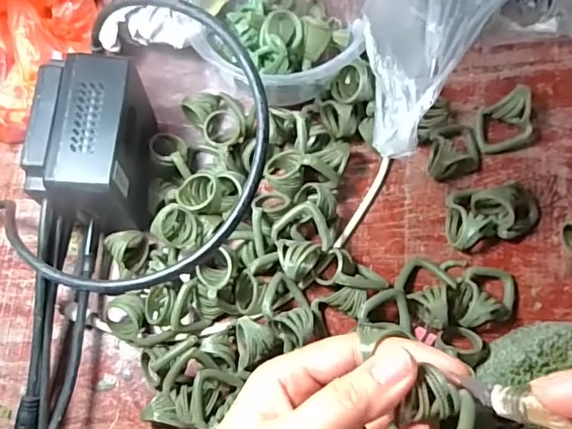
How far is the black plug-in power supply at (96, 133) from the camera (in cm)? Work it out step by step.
Edge pixels: (104, 55), (106, 234)
Real size: about 10.5 cm
Apparent size = sqrt((106 - 104)^2 + (234 - 55)^2) = 179 px
Focal length: about 520 px
Distance from the camera = focal length * real size / apparent size = 520 * 10.5 / 179 = 30.5 cm
